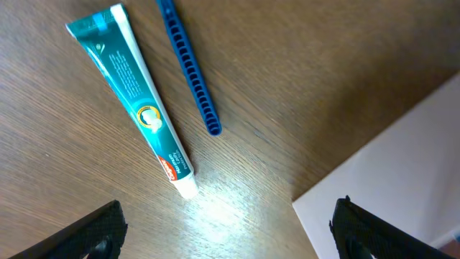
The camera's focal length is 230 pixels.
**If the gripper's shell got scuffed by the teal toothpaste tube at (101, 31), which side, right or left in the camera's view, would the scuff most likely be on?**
left

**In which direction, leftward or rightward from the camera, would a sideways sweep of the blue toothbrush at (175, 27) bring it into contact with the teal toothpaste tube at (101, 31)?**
leftward

